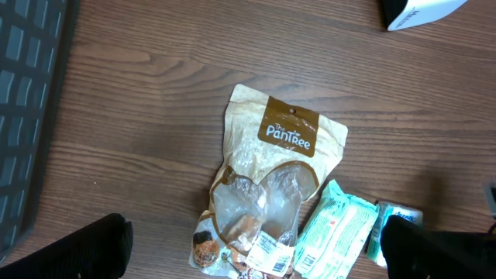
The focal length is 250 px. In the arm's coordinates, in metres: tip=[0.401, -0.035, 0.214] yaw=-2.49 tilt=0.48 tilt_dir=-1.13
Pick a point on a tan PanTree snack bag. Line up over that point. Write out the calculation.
Tan PanTree snack bag: at (284, 142)
Spot straight below the gripper: (230, 171)
Error right in the picture: about 0.060 m
Error up in the picture: about 0.033 m
Picture right, in the arm's axes = (cos(yaw), sin(yaw)) = (cos(-2.49), sin(-2.49)) = (-0.795, -0.606)
Picture up, in the arm's axes = (-sin(yaw), cos(yaw)) = (0.606, -0.795)
Move = error right * picture right + error up * picture up = 0.060 * (-0.795, -0.606) + 0.033 * (0.606, -0.795) = (-0.028, -0.063) m
Goal = tip + move = (0.401, -0.035) + (-0.028, -0.063) = (0.373, -0.098) m
Length of the move = sqrt((-0.028)^2 + (-0.063)^2) = 0.069 m
Lined up before the move (within 0.02 m)? 0.069 >= 0.02, so no
